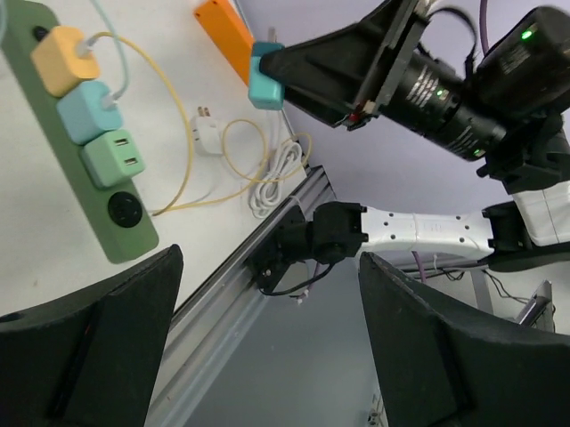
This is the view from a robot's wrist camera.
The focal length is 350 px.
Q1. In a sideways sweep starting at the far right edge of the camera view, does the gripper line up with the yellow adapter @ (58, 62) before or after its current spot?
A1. after

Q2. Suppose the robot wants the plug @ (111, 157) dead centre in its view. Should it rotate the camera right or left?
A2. left

